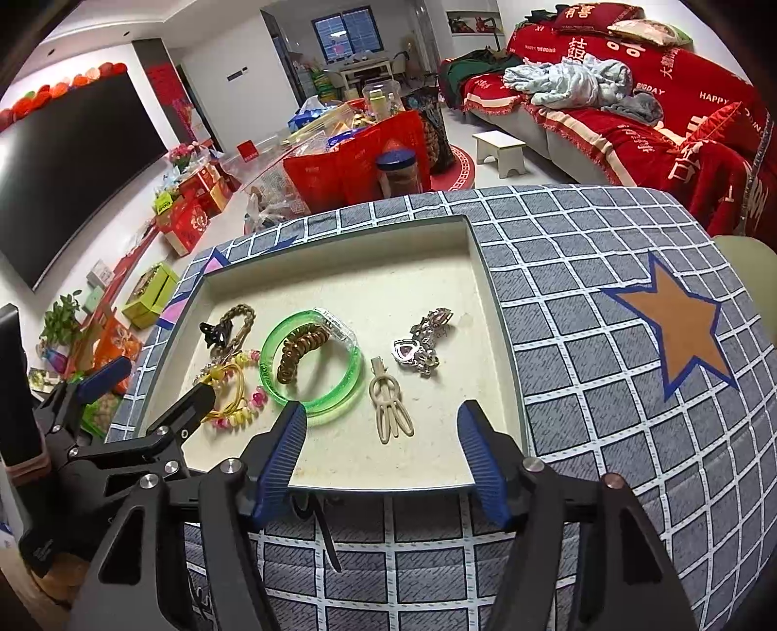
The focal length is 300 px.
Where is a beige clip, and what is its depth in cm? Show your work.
Pixel: (391, 406)
Endpoints: (372, 403), (401, 394)
Span in the image = sqrt((401 - 372)**2 + (403 - 394)**2) = 30 px
Physical span ~ 2.0 cm
Depth = focal length * physical span / span in the image = 300 * 2.0 / 30 = 20.0 cm
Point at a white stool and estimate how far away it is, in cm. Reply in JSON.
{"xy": [500, 148], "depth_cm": 121.5}
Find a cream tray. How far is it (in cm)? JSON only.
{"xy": [369, 253], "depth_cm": 26.8}
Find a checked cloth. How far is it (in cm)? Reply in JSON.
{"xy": [607, 350], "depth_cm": 16.8}
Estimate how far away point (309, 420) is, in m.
0.194
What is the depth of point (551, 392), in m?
0.166
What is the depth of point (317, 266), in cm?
28.1
